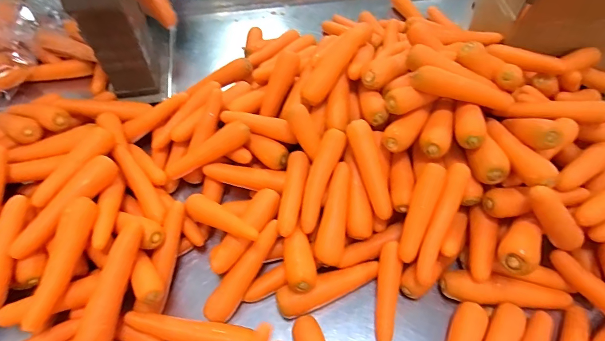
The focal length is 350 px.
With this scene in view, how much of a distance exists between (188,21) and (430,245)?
2.867ft

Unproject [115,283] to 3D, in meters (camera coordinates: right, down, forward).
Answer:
(-0.254, 0.153, 0.483)

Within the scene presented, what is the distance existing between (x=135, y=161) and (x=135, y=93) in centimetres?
22.2

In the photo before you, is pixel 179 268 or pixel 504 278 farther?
pixel 179 268

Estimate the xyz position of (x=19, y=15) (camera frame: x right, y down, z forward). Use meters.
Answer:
(-0.633, -0.346, 0.792)

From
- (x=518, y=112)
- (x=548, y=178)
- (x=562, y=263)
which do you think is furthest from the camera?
(x=518, y=112)

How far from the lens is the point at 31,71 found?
81.1 cm

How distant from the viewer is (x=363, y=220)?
566 mm

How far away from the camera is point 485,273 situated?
20.58 inches

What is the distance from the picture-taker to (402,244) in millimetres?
536

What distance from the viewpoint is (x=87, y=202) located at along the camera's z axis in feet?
1.75

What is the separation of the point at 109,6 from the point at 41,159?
11.35 inches

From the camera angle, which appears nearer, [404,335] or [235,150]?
[404,335]

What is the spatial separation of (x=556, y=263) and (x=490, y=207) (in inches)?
5.82

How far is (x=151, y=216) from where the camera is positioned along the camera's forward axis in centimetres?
57.7

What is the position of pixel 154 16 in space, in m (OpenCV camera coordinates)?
(-0.335, -0.347, 0.800)

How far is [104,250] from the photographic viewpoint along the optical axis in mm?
511

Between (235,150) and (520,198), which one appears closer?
(520,198)

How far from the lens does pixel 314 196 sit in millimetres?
563

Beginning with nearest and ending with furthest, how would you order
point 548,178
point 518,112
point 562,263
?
point 548,178 → point 562,263 → point 518,112

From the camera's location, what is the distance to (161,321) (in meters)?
0.50

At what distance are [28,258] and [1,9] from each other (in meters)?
0.67

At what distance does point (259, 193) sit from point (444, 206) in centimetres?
29.0
